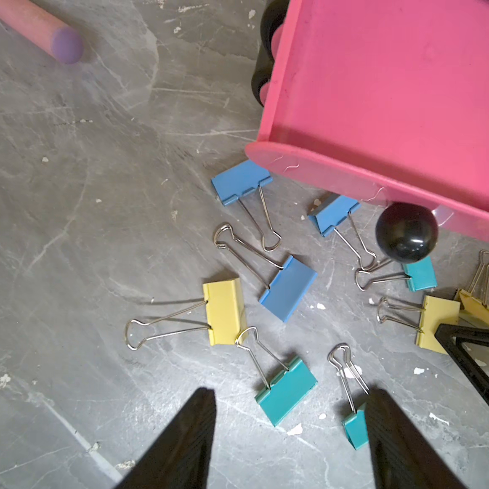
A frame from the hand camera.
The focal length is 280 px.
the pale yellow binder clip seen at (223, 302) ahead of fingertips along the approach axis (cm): 13.1
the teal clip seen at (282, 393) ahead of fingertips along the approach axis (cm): 10.2
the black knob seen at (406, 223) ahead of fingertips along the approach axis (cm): 6.3
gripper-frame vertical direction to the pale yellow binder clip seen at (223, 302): down
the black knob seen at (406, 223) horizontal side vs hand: right
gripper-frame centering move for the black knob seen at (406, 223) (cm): 5.8 right; 3.6 up
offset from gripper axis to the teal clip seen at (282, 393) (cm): 0.3 left; 13.0 down
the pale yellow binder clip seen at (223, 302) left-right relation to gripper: left
